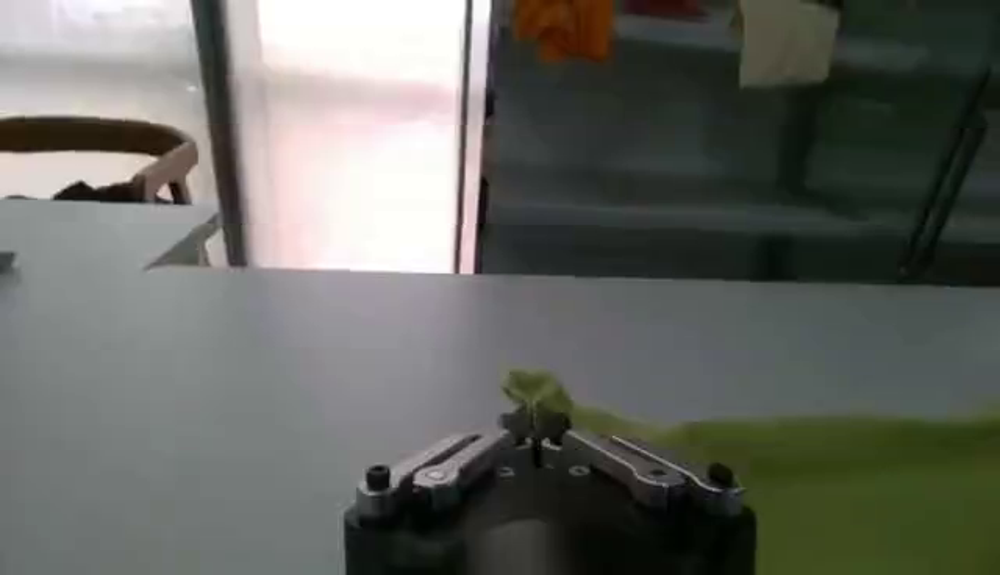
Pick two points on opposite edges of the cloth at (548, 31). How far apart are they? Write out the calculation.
Physical size ≈ 17.7 cm
Endpoints: (514, 31), (611, 31)
Apparent size = 611 - 514 = 97 px
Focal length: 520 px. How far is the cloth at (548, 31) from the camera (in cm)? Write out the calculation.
Depth = focal length * physical size / apparent size = 520 * 17.7 / 97 = 94.9 cm
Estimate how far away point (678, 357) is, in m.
0.406
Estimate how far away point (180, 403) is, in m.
0.306
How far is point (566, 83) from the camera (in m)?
1.326
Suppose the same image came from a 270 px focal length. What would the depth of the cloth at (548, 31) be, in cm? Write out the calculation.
Depth = focal length * physical size / apparent size = 270 * 17.7 / 97 = 49.3 cm
